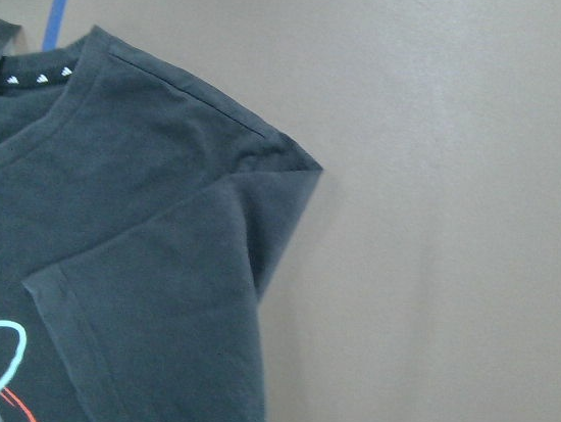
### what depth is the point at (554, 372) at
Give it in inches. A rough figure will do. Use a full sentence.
The point at (554, 372) appears at a camera distance of 11 inches.

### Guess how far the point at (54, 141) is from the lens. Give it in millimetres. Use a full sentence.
The point at (54, 141) sits 315 millimetres from the camera.

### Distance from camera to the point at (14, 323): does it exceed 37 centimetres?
No

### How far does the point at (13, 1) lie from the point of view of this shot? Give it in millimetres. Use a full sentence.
Measured from the camera, the point at (13, 1) is 342 millimetres away.

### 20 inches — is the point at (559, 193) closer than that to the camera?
Yes

